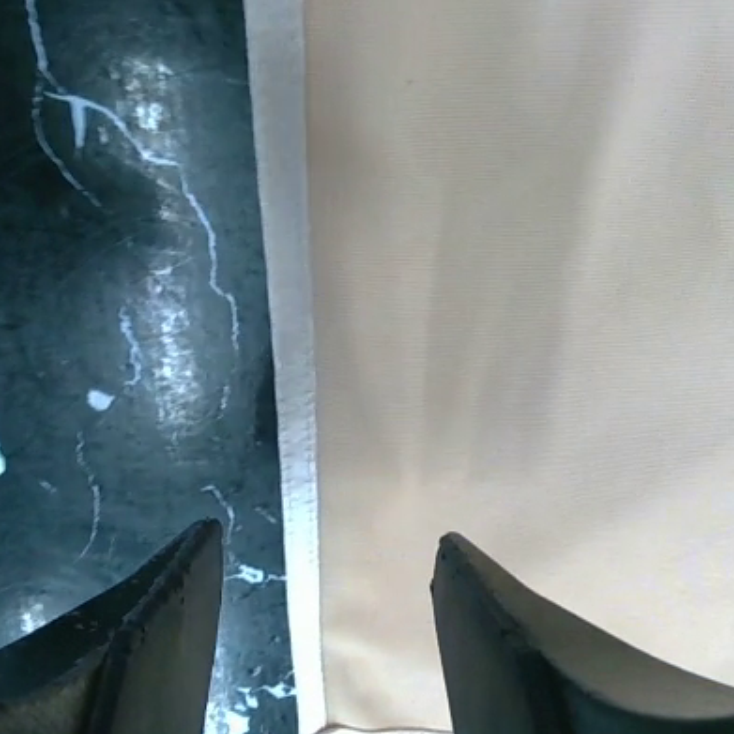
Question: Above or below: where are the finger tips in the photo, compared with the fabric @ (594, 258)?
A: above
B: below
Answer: B

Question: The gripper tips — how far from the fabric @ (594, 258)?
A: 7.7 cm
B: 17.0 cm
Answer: A

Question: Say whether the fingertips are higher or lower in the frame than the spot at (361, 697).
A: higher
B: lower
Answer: A

